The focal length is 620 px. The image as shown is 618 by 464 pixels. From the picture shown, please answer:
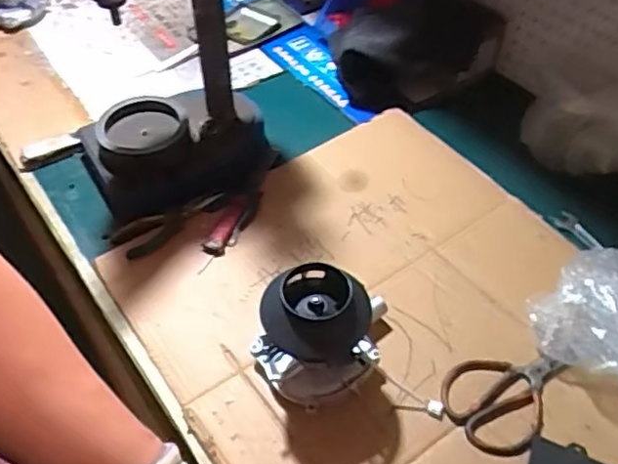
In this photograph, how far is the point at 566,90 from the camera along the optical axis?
37.52 inches

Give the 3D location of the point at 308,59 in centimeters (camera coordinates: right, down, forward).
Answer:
(-0.2, -30.2, 108.8)

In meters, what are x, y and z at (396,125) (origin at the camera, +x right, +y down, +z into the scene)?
(0.134, -0.162, 0.954)

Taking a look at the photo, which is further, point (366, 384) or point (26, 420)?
point (366, 384)

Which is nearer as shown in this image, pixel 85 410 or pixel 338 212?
pixel 85 410

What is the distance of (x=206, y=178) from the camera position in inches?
35.48

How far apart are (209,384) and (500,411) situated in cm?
31.1

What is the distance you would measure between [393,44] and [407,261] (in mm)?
346

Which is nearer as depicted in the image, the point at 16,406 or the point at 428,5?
the point at 16,406

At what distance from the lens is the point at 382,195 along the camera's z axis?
0.862m

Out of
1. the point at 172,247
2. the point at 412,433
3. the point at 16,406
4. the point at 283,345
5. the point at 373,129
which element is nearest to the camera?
the point at 16,406

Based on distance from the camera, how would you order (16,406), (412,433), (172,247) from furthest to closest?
(172,247)
(412,433)
(16,406)

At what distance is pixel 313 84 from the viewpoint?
1047mm

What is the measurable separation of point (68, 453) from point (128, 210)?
0.518 m

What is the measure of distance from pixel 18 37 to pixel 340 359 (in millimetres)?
903

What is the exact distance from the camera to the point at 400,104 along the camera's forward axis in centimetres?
101.5

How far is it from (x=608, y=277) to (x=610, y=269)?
15 millimetres

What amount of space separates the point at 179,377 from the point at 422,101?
0.601 meters

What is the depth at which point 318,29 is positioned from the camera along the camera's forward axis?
1114 mm

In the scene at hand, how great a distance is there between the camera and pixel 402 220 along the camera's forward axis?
2.766ft

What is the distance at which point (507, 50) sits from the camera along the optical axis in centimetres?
101.0

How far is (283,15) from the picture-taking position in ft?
3.803

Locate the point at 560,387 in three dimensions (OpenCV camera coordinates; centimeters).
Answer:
(27.2, 16.8, 68.5)
